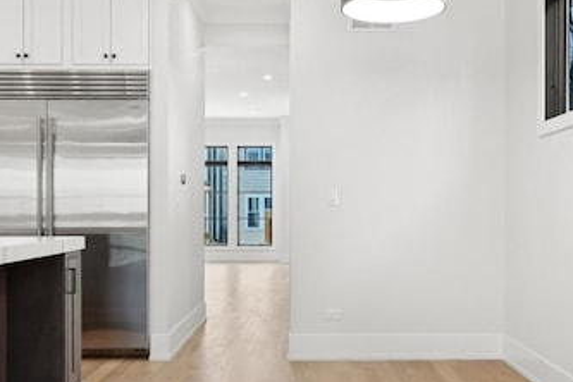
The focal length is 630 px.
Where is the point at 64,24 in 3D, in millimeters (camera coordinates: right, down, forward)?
(-1576, -1176, 4741)

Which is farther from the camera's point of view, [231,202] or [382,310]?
[231,202]

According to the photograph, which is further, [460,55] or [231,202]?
[231,202]

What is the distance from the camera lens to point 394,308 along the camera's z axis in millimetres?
4557

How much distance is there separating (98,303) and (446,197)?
2.67 m

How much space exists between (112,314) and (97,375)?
0.59 metres

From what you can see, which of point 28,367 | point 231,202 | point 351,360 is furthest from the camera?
point 231,202

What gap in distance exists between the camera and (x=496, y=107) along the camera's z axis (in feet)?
15.1

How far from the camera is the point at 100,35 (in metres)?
4.74

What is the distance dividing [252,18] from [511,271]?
11.3 ft

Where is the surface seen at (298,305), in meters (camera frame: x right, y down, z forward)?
(0.09, 0.84, 4.60)

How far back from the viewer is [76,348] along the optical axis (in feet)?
11.5

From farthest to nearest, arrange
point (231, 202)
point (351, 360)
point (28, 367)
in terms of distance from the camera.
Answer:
point (231, 202), point (351, 360), point (28, 367)

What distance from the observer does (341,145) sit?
15.3 ft

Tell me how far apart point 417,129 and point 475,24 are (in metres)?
0.89

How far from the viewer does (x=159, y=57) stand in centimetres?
473

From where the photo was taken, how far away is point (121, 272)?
467 centimetres

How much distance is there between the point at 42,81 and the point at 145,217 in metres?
1.22

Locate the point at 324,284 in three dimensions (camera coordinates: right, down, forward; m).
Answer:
(0.28, 0.69, 4.60)

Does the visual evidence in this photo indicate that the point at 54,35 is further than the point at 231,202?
No

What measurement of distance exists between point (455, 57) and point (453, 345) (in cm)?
211

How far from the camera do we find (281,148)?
13415mm

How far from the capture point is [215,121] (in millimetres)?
13513
